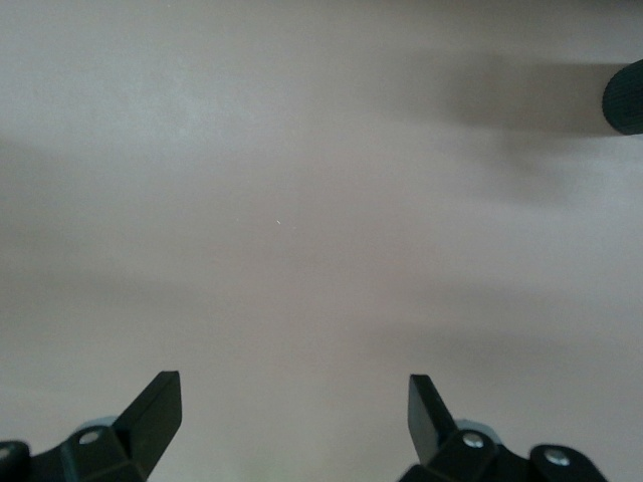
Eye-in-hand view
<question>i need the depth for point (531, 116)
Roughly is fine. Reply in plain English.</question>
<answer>That's 541 millimeters.</answer>
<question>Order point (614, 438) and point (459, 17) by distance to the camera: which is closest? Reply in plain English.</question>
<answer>Point (459, 17) sits closer.</answer>
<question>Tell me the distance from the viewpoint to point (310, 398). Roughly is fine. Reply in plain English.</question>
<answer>Its depth is about 619 millimeters.</answer>
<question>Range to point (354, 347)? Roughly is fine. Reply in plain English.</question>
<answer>Roughly 604 millimeters.</answer>
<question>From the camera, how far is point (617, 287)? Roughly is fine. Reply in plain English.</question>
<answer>I'd estimate 574 millimeters.</answer>
